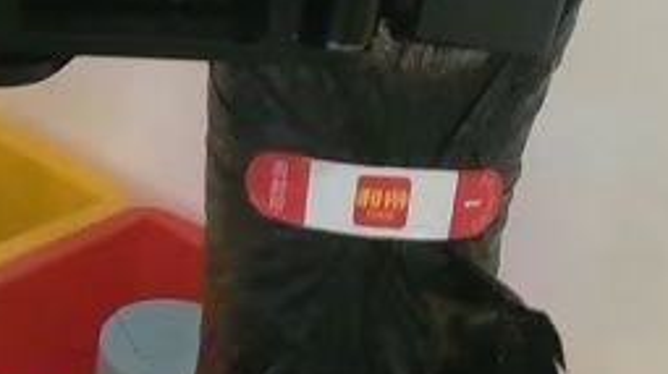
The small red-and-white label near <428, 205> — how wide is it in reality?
Maybe 0.4 inches.
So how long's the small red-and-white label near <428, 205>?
Around 1.5 inches long.
